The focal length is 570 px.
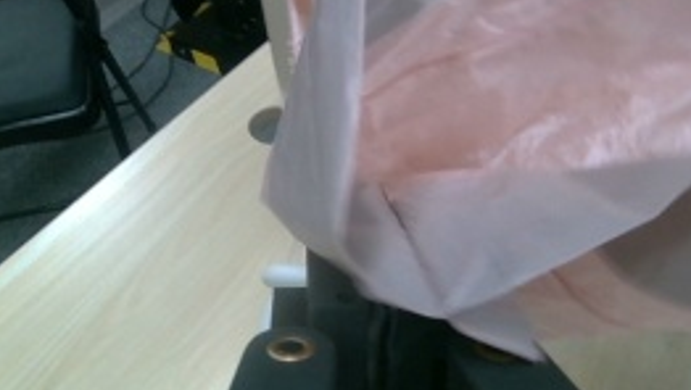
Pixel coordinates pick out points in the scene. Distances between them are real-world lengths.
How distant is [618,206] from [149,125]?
4.816 feet

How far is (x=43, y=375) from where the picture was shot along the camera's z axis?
36.7 cm

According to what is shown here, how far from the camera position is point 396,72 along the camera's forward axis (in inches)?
3.84

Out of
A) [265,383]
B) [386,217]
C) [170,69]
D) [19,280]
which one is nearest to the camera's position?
[265,383]

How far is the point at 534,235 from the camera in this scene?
80mm

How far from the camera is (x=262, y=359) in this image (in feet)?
0.23

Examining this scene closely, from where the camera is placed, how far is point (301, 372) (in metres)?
0.07

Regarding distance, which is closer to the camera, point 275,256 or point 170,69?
point 275,256

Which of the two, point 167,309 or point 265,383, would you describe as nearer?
point 265,383

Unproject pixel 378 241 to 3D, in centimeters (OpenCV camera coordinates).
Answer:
(0.5, 0.7, 8.3)

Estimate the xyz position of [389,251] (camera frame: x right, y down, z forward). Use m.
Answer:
(0.006, 0.008, 0.082)

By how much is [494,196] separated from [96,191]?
1.487 ft

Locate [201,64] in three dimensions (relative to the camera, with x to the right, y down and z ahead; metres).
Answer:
(-0.412, -0.371, 1.618)

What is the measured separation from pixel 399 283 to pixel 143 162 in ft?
1.50

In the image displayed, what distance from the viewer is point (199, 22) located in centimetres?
165.1

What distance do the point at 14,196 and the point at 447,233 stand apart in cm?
147.3

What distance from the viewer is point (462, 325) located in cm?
7.6

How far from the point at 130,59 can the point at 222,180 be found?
1342 mm

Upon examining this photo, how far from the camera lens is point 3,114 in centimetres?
88.7

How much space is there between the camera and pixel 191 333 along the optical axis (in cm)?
38.9

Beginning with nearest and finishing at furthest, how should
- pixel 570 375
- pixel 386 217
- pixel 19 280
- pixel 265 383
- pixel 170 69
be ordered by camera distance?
1. pixel 265 383
2. pixel 386 217
3. pixel 570 375
4. pixel 19 280
5. pixel 170 69

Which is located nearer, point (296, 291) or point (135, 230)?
point (296, 291)

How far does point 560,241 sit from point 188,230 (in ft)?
1.31
